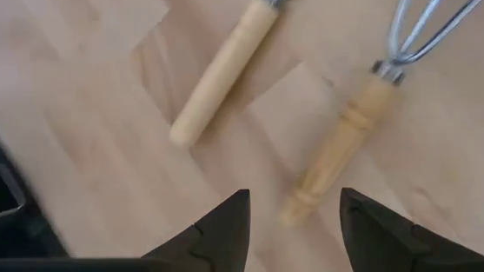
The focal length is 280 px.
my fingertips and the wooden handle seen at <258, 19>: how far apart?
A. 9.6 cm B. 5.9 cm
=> A
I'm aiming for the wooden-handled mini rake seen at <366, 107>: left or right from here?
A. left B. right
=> B
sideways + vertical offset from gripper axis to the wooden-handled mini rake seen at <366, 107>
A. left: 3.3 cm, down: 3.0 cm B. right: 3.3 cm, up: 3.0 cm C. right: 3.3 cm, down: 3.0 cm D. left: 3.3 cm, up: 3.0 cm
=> B
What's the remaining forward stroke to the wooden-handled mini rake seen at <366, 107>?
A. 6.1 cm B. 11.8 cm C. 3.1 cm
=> C
